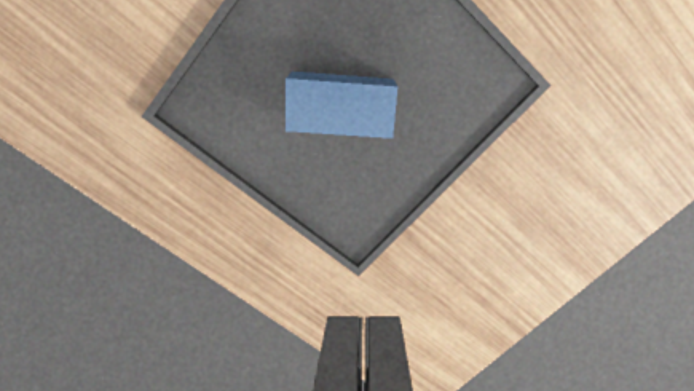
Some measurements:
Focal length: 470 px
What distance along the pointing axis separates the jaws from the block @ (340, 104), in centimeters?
~24.2cm.
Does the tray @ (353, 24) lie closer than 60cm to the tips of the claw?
Yes.
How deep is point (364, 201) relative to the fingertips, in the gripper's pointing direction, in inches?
~11.0in.
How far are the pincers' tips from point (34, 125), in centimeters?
~38.1cm.
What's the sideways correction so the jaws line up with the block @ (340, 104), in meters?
0.018m to the left.
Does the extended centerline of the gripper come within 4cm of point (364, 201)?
No.
